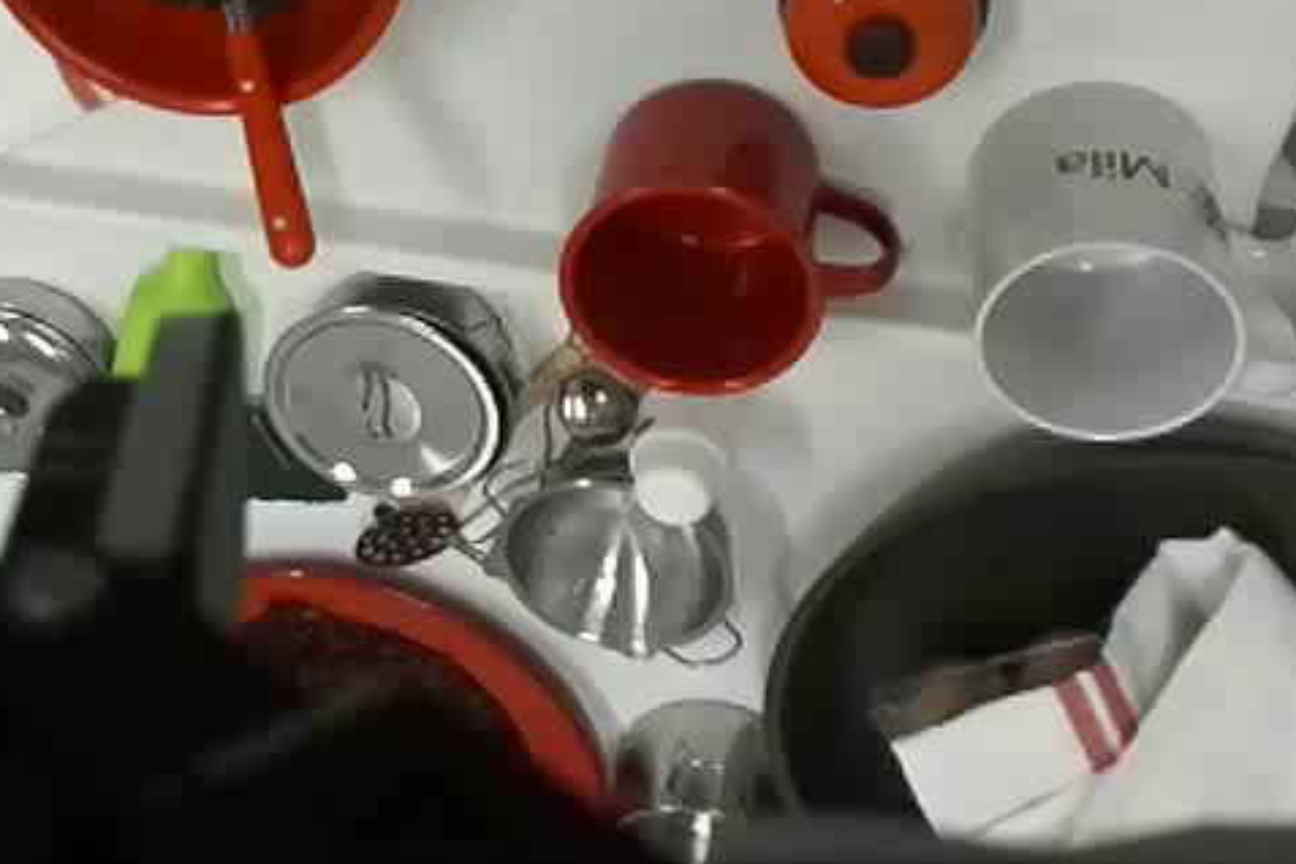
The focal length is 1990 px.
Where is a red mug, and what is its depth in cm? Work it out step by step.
Pixel: (694, 283)
Endpoints: (590, 354), (814, 144)
Apparent size = √((814 − 590)² + (354 − 144)²) = 307 px
Real size ≈ 10.9 cm
Depth = focal length × real size / apparent size = 1990 × 10.9 / 307 = 70.7 cm
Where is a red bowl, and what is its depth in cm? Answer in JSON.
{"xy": [129, 39], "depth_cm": 73.4}
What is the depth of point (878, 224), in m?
0.729
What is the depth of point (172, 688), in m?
0.107
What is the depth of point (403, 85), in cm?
76.3
